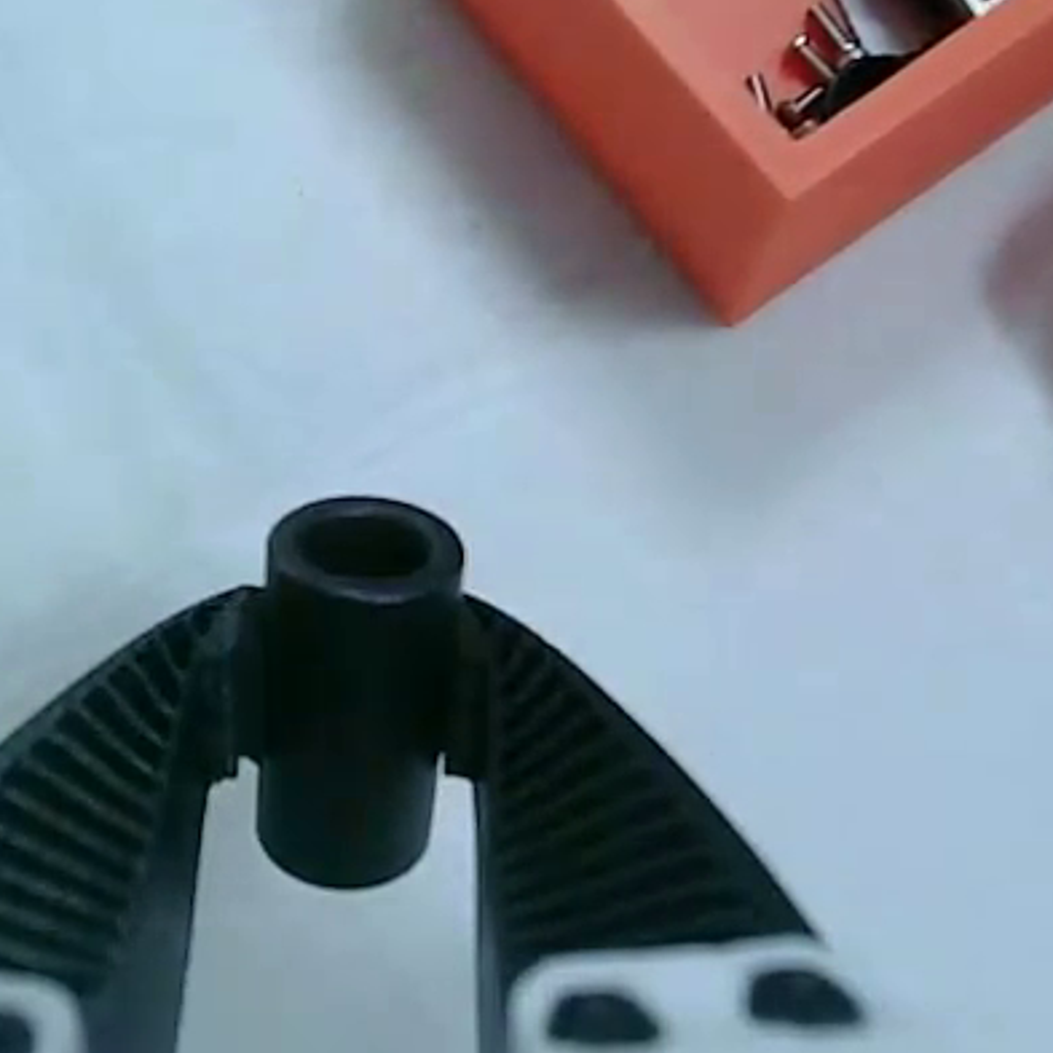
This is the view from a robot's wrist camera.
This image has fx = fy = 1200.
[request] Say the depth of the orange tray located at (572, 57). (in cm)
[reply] roughly 17.8 cm
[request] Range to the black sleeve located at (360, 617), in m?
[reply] roughly 0.118 m
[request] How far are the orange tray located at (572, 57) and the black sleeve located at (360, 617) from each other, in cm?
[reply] roughly 10.0 cm
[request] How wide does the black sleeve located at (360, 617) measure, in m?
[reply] roughly 0.021 m
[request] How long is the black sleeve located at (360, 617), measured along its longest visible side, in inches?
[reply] roughly 1.7 in
